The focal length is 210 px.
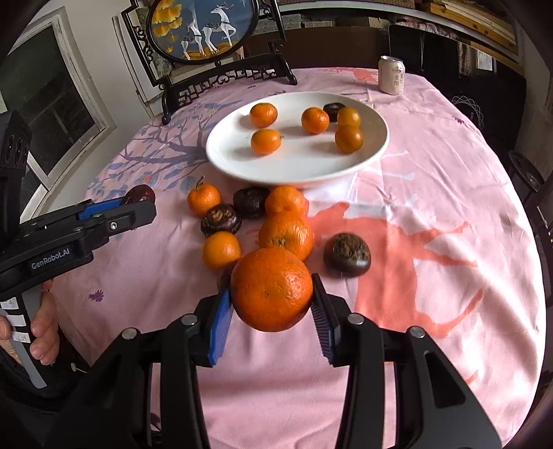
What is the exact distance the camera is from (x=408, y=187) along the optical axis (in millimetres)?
207

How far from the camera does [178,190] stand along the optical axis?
0.287 m

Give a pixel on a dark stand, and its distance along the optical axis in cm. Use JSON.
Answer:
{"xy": [223, 77], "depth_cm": 49.9}

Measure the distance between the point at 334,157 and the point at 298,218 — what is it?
0.411 ft

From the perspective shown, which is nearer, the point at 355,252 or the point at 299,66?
the point at 355,252

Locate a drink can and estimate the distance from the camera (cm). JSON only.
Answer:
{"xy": [391, 75], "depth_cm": 33.1}

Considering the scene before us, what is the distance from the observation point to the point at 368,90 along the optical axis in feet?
1.262

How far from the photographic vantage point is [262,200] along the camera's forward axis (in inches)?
8.45

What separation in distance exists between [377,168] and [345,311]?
0.212 metres

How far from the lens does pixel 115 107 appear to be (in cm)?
94.8

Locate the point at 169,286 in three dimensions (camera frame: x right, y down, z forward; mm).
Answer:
(-108, 63, 195)

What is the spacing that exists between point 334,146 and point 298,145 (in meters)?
0.051

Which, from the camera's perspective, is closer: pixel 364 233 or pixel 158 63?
pixel 364 233

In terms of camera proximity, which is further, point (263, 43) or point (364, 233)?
point (263, 43)

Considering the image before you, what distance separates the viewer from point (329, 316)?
77 mm

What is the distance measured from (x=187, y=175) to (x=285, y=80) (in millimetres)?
421

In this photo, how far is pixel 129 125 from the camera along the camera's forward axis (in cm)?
109.9

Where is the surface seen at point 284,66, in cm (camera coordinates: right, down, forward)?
(3.1, -43.7, 46.3)

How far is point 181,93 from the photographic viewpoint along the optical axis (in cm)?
50.9

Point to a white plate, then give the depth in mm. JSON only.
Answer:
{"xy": [294, 169], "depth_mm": 252}
